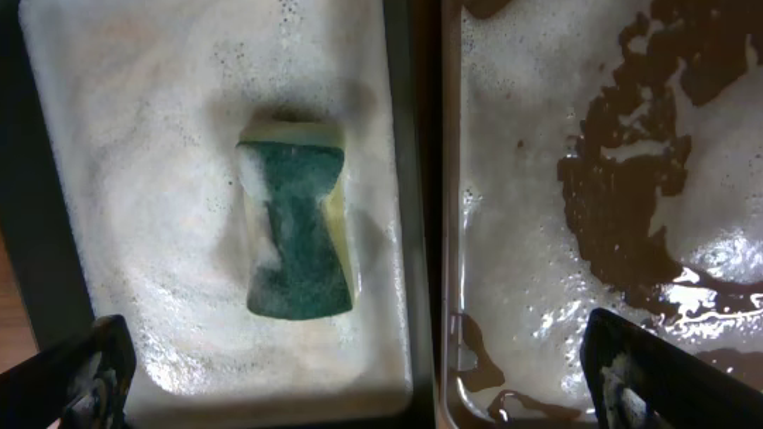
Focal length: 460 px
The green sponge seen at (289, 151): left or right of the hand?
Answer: left
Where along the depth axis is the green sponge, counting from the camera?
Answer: approximately 20.3 cm
